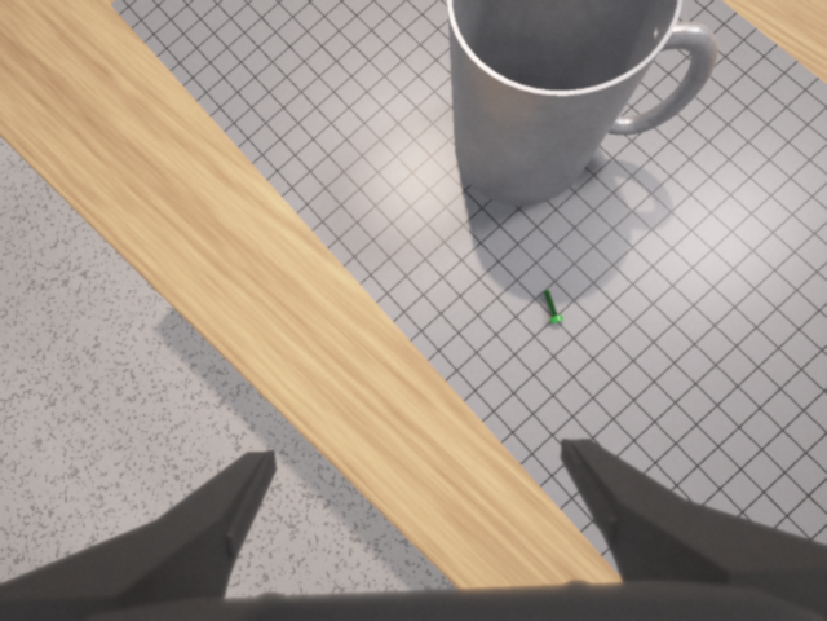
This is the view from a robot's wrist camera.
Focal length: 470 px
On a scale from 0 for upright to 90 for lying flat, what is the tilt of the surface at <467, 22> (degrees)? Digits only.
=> 1
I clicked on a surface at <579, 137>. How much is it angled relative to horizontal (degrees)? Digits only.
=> 89
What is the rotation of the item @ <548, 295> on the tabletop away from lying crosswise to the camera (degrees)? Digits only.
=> 73
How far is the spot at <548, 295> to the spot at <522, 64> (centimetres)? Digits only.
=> 14
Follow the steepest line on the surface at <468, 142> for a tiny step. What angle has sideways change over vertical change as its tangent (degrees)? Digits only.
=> 1
